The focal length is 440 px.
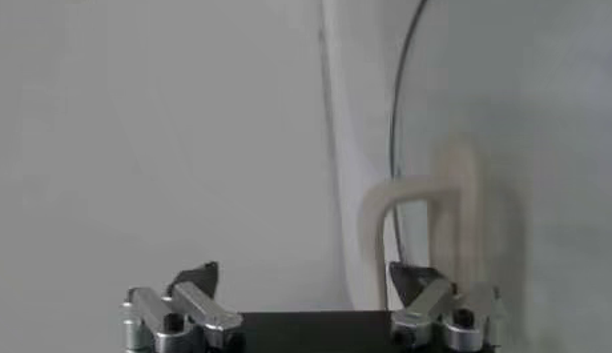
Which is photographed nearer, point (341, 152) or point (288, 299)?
point (341, 152)

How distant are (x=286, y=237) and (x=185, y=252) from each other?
0.131 m

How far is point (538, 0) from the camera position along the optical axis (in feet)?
0.577

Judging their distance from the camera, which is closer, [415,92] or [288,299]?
[415,92]

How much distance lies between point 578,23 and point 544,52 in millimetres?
18

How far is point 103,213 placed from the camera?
0.522 meters

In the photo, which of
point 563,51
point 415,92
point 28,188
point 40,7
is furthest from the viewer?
point 28,188

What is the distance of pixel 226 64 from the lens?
51.3 centimetres

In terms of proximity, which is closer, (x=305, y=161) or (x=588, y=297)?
(x=588, y=297)

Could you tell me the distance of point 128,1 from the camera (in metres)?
0.477

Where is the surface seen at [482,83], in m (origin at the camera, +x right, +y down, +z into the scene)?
(0.087, -0.046, 0.222)

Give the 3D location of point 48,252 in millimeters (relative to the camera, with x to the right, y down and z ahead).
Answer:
(-317, 93, 519)

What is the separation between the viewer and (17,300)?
52.4cm

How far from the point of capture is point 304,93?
538 mm

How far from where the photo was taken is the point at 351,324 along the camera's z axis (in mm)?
170

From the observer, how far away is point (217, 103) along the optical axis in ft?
1.708

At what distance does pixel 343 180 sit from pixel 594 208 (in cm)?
36.7

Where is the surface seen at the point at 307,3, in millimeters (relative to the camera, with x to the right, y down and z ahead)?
(1, -203, 514)

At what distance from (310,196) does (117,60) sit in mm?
284

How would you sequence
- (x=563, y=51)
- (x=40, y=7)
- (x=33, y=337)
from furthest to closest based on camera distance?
(x=33, y=337)
(x=40, y=7)
(x=563, y=51)

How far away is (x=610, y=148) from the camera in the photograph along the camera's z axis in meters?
0.157

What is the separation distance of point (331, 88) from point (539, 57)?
0.343 meters

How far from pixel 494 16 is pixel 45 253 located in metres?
0.540
